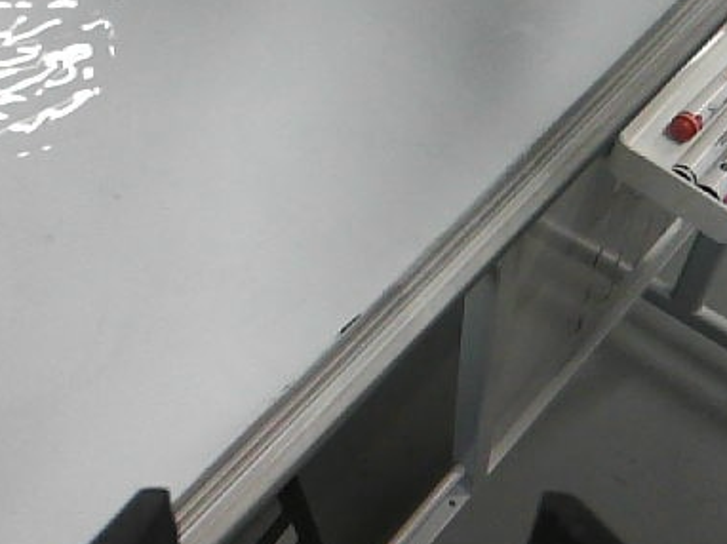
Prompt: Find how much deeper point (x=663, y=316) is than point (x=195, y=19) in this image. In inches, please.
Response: 40.4

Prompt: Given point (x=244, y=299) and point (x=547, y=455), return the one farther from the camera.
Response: point (x=547, y=455)

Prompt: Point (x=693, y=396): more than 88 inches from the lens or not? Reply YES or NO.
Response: NO

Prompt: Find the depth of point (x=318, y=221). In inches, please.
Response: 10.9

